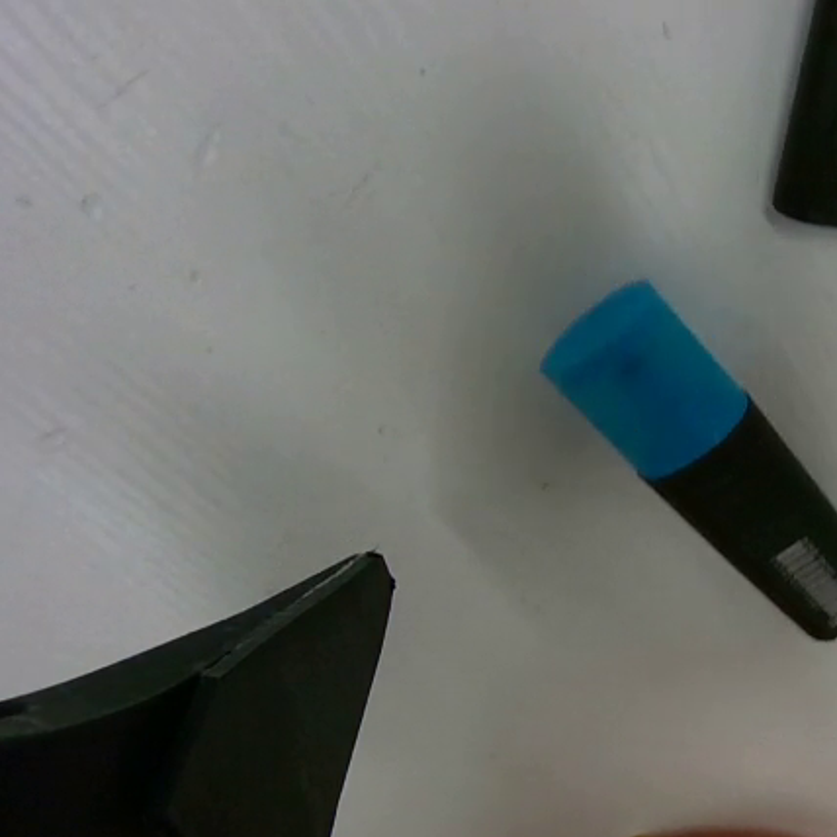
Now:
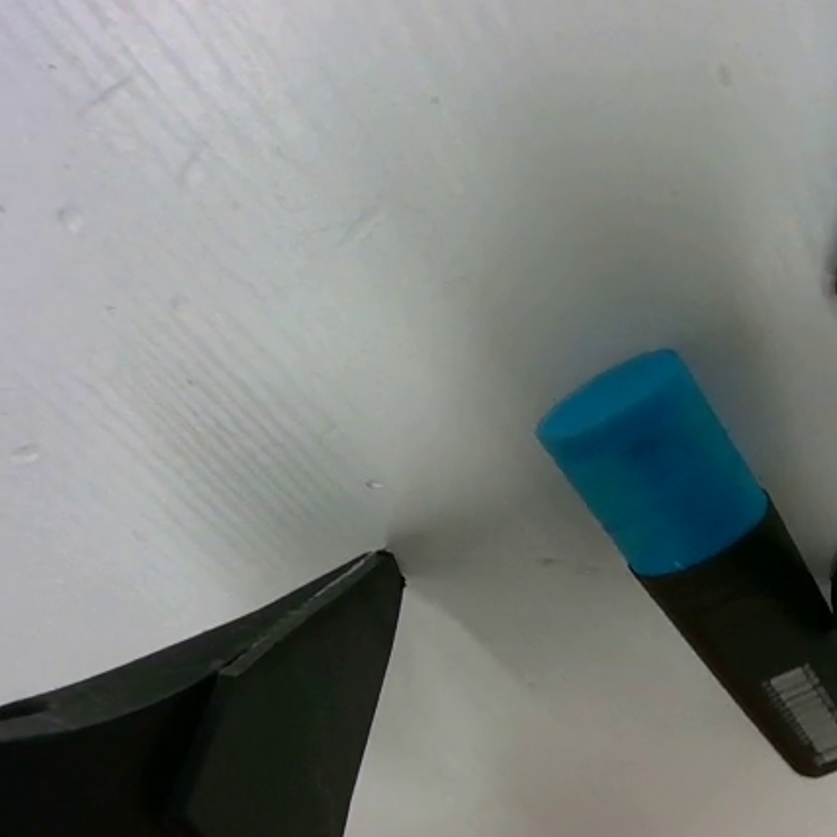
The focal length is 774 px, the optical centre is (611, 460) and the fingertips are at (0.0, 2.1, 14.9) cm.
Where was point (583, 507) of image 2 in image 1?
[589, 427]
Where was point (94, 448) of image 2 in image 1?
[117, 426]
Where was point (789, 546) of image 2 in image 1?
[772, 433]
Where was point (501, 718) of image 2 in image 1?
[510, 644]
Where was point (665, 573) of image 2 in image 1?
[670, 473]
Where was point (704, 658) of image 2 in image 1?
[714, 542]
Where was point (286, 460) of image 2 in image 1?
[299, 418]
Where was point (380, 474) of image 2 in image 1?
[390, 420]
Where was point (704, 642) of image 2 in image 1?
[713, 527]
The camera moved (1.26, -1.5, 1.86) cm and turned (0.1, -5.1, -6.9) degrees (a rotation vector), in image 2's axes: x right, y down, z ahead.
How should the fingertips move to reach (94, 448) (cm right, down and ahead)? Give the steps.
Same point in image 1: (117, 426)
Lens distortion: small
Without the rotation = (117, 426) rotated by (-0.1, 5.1, 6.9) degrees = (216, 377)
Shift in x = 216 − 94 = 122 px
Pixels from centre = 216 − 611 = -395 px
Depth = (focal length × move right − pixels from centre × move ahead) / shift = (774 × 1.26 − (-395) × 1.86) / 122 = (975.24 − (-734.7)) / 122 = 1709.94 / 122 = 14.0 cm
Right of the camera = (x − centre x) × depth / focal length = (94 − 611) × 14.0 / 774 = -9.4 cm
Down from the camera = (y − centre y) × depth / focal length = (448 − 460) × 14.0 / 774 = -0.2 cm
From the fingertips = (right, down, depth) − fingertips = (-9.4, -0.2, 14.0) − (0.0, 2.1, 14.9) = (-9.4, -2.3, -0.9) cm
Between the fingers? no
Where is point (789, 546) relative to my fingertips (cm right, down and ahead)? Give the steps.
Same point in image 1: (772, 433)
Lens distortion: small
Without the rotation = (772, 433) rotated by (-0.1, 5.1, 6.9) degrees = (847, 458)
Shift in y = 458 − 546 = -88 px
Pixels from centre = 458 − 460 = -2 px
Depth = (focal length × move down − pixels from centre × move ahead) / shift = (774 × (-1.5) − (-2) × 1.86) / (-88) = (-1161 − (-3.72)) / (-88) = -1157.28 / (-88) = 13.2 cm
Right of the camera = (x − centre x) × depth / focal length = (789 − 611) × 13.2 / 774 = 3.0 cm
Down from the camera = (y − centre y) × depth / focal length = (546 − 460) × 13.2 / 774 = 1.5 cm
From the fingertips = (right, down, depth) − fingertips = (3.0, 1.5, 13.2) − (0.0, 2.1, 14.9) = (3.0, -0.6, -1.7) cm
Between the fingers? maybe
